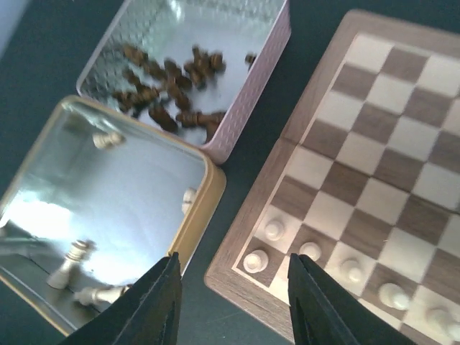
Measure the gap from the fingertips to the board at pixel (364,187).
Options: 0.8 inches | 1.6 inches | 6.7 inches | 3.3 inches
6.7 inches
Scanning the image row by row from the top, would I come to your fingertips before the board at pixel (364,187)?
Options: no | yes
no
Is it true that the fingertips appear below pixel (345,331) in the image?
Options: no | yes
no
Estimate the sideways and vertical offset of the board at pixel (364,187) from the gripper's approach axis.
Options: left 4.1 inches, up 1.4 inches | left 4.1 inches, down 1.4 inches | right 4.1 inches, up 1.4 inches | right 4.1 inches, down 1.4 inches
right 4.1 inches, down 1.4 inches
